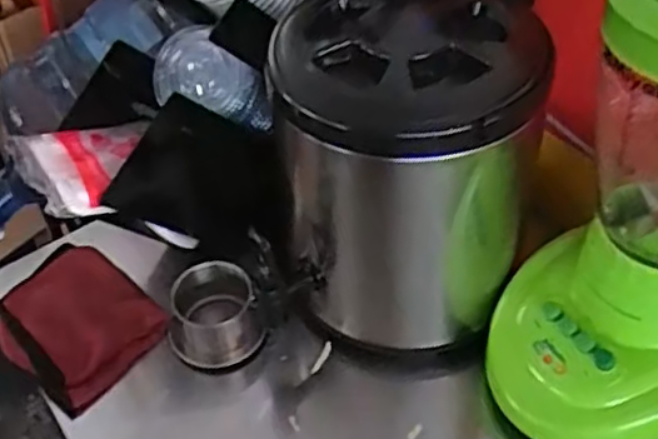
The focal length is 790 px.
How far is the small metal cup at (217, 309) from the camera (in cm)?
74.7
